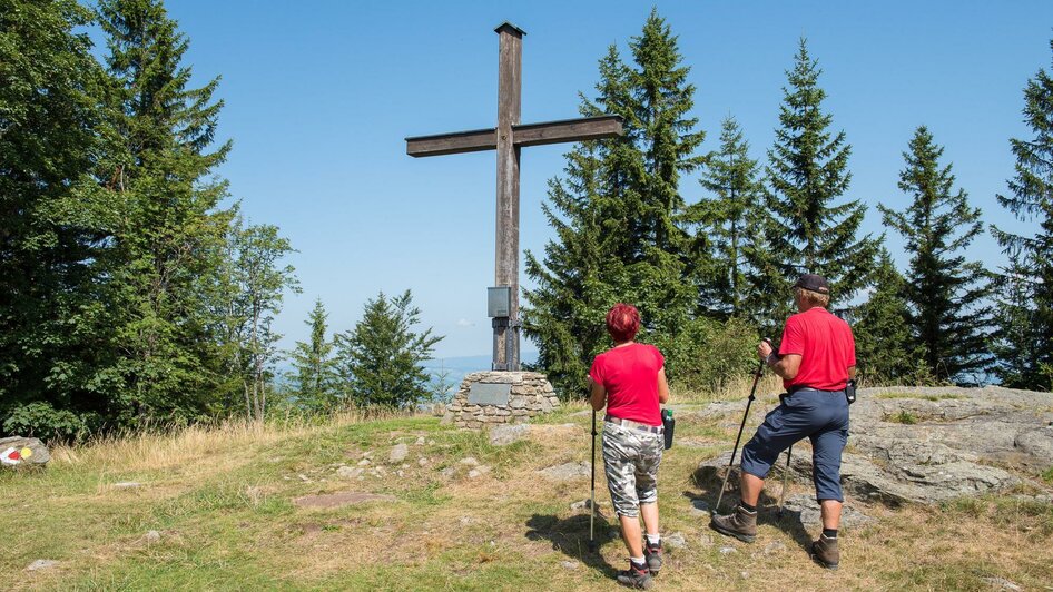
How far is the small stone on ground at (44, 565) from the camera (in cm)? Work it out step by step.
Edges: (25, 568), (58, 562)
Actual span ≈ 28.1 cm
Span in the image = √((58 - 25)² + (568 - 562)²) = 34 px
Focal length ≈ 660 px
Depth = focal length × actual span / span in the image = 660 × 28.1 / 34 = 545.5 cm
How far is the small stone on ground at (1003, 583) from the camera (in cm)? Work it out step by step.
Edges: (984, 578), (1022, 591)
Actual span ≈ 26.0 cm
Span in the image = √((1022 - 984)² + (591 - 578)²) = 40 px
Depth = focal length × actual span / span in the image = 660 × 26.0 / 40 = 429.0 cm
